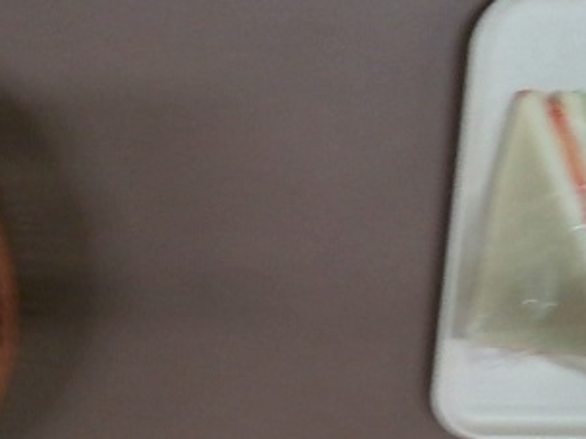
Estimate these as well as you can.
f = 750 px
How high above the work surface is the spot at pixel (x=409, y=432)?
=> Its height is 0.0 centimeters.
